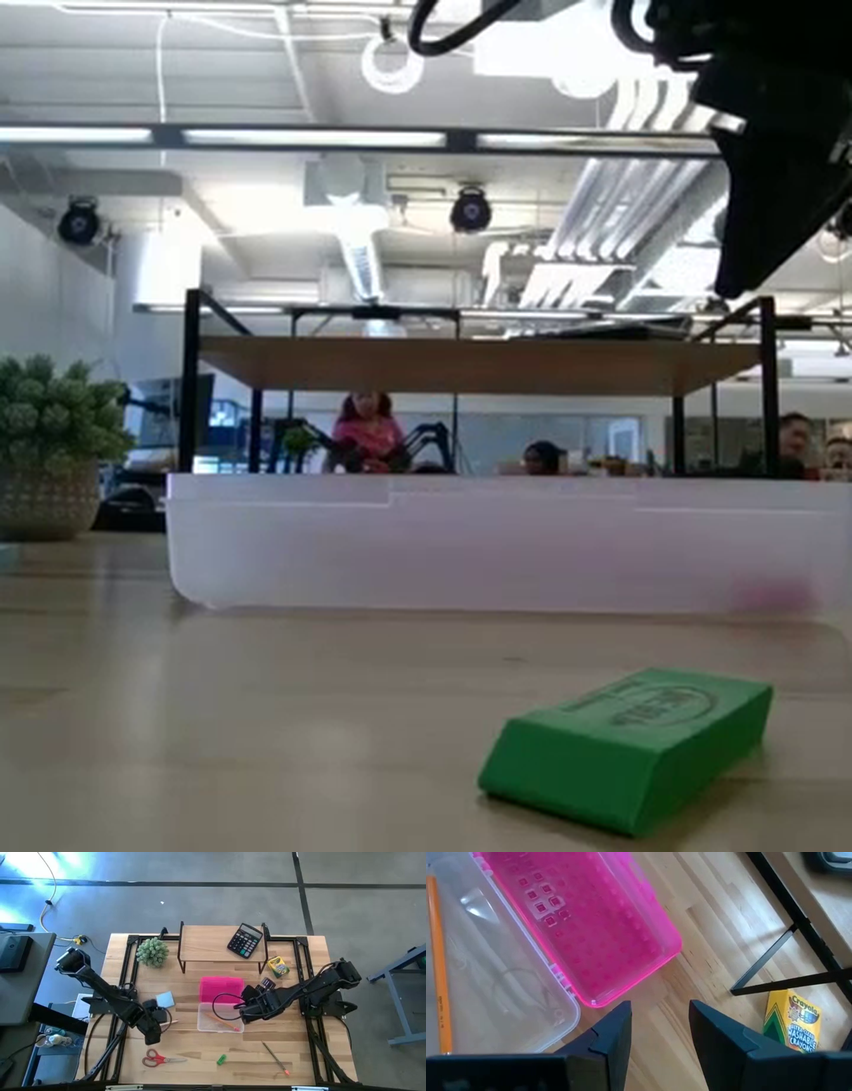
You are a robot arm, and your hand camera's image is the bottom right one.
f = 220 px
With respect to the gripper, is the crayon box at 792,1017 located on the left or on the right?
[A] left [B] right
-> B
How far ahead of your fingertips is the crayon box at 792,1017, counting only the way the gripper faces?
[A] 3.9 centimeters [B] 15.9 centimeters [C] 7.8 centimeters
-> B
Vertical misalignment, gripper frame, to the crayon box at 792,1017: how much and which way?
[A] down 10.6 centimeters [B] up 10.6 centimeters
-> A
